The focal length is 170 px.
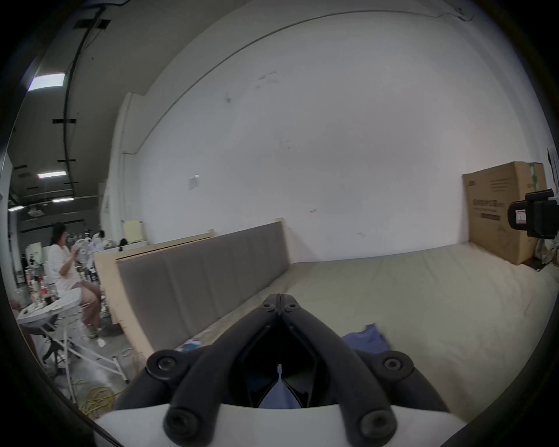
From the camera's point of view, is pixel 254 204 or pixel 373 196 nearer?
pixel 373 196

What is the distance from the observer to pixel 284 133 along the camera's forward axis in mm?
1252

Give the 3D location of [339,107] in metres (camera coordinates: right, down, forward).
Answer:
(0.464, -0.911, 1.022)

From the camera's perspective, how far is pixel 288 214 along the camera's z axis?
1.332 metres

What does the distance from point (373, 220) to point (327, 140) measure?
681mm

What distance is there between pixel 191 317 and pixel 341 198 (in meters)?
1.136

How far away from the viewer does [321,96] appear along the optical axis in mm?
1065

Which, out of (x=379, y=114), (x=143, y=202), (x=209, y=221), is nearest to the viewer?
(x=379, y=114)

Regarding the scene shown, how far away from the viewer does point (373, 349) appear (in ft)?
1.029

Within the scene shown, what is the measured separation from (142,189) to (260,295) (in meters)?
3.437

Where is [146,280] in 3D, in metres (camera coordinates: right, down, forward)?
(-0.426, 0.179, 0.392)

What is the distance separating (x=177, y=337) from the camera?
428 millimetres

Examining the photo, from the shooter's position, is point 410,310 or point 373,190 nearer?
point 410,310

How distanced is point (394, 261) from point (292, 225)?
0.802 metres

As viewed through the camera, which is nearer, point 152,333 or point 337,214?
point 152,333

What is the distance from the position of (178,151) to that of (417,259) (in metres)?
2.840

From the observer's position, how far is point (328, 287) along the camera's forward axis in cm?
76.2

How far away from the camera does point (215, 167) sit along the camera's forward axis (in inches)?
63.54

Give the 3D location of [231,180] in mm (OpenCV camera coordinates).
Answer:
(-480, -428, 1540)

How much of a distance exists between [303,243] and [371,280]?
0.660m

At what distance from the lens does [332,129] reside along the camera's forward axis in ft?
3.547

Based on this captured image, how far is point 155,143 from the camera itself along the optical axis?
223.9 cm

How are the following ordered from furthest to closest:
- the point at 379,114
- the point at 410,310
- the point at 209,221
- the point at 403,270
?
the point at 209,221 > the point at 379,114 > the point at 403,270 > the point at 410,310
